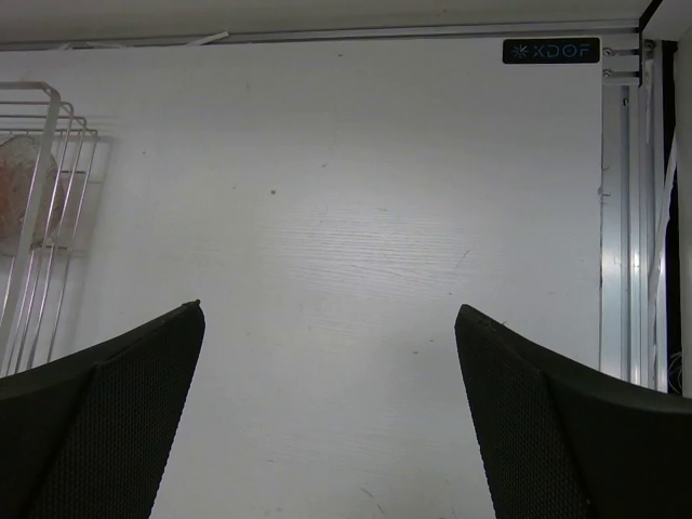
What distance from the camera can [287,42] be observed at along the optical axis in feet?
1.913

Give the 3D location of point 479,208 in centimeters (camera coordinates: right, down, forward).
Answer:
(15.6, -6.8, 49.4)

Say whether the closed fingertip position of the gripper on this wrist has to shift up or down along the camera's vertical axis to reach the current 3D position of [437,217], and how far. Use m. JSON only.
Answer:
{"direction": "up", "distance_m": 0.073}

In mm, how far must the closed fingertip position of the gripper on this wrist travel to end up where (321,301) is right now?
363

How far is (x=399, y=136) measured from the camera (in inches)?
20.79

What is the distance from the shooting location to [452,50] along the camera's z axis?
0.534m

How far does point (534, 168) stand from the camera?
1.607ft

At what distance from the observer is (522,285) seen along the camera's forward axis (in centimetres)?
47.0

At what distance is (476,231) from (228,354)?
1.090ft

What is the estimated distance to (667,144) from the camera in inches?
19.22

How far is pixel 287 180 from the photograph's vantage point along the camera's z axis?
0.547m

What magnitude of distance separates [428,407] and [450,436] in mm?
37

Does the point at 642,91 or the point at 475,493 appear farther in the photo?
the point at 642,91

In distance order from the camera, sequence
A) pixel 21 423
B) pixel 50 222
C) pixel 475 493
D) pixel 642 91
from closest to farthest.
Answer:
pixel 21 423, pixel 475 493, pixel 642 91, pixel 50 222

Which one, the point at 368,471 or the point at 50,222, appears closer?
the point at 368,471

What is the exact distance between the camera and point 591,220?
46.8 centimetres

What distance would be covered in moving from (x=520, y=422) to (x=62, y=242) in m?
0.673

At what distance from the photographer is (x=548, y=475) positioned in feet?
0.268

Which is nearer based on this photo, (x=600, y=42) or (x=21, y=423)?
(x=21, y=423)

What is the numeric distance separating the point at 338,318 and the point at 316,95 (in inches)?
11.62

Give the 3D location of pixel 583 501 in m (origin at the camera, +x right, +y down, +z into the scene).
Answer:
(0.041, 0.041, 0.072)

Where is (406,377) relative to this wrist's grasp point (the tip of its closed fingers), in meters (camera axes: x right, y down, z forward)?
(0.073, 0.109, 0.327)

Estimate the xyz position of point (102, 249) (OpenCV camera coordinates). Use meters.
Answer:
(-0.339, -0.023, 0.583)

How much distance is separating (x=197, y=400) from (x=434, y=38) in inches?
21.64

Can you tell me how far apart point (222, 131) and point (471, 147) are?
332mm

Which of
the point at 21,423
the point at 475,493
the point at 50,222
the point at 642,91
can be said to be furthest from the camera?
the point at 50,222

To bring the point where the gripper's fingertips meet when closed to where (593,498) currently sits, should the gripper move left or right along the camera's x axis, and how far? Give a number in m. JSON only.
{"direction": "right", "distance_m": 0.047}
